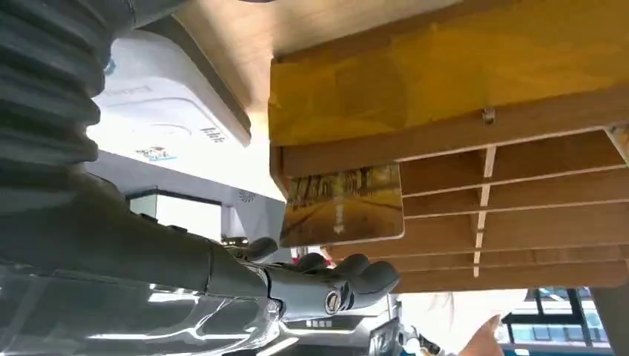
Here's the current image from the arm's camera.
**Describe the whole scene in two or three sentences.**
A glossy black robotic hand reaches in from the left, near a thin card with a yellow and brown picture on it. Above and to the right is a brown wooden unit with compartments and a yellowish strip along one side, and a white box sits at the upper left. The background shows an indoor room with part of a person in white and windows at the lower right.

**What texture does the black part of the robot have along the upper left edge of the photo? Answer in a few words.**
Ribbed, with raised ridges

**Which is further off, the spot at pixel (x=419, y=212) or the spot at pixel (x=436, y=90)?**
the spot at pixel (x=419, y=212)

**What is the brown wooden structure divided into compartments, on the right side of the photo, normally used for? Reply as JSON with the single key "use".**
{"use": "holding and sorting items in separate compartments"}

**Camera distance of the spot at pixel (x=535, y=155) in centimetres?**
15.2 cm

